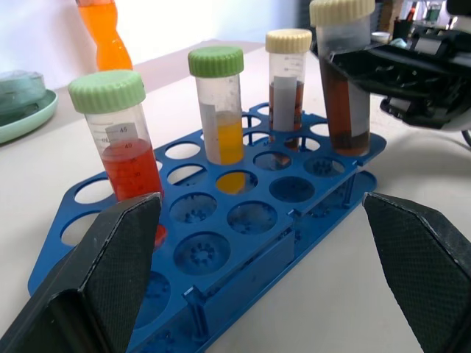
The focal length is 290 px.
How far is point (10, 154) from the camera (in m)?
0.352
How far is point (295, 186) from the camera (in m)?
0.196
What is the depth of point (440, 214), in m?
0.073
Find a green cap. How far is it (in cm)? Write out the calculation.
Location: (104, 92)
Endpoints: (72, 100), (142, 83)
Size in pixels = sqrt((142 - 72)^2 + (100 - 83)^2) = 72 px
True size ≈ 3.5 cm
Distance from the camera = focal length * true size / size in pixels = 290 * 3.5 / 72 = 14.1 cm
